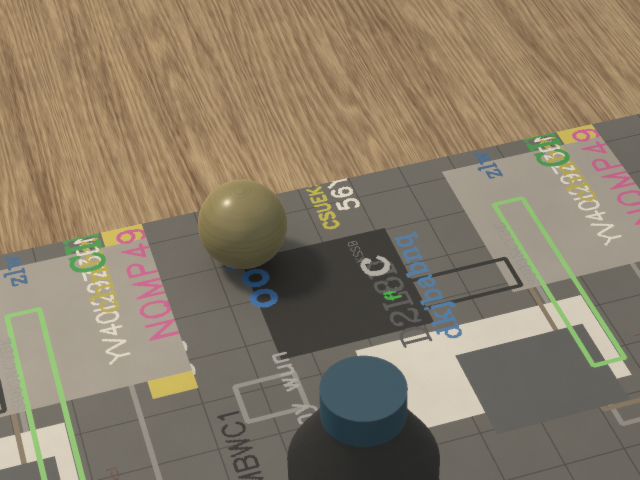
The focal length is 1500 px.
**Please tell me the depth of the ball near column 242, row 224 as seen from the camera. Reply in plain English.**
69.9cm, roughly.

**Verify: pixel column 562, row 58 has smaller depth from the camera than pixel column 390, row 423. True or false?**
False.

**How distant is pixel column 562, row 58 from the ball near column 242, row 224? Reply in plain English.**
~147.5cm

**How far is pixel column 254, row 175 located from pixel column 407, row 455? Reply in plain English.**
Around 142.7cm, point to point.

**i need the depth for pixel column 327, row 395
Reply in plain English.**
It's roughly 50.7cm from the lens.

**What distance is pixel column 407, row 455 from the camera at? Reply in plain English.**
The depth is 51.6cm.

**Between pixel column 280, row 207 and pixel column 254, row 175, which is further from where the shot was taken? Reply in plain English.**
Pixel column 254, row 175 lies farther out.

**distance camera pixel column 223, row 215
Reply in plain English.**
Roughly 70.1cm from the viewpoint.

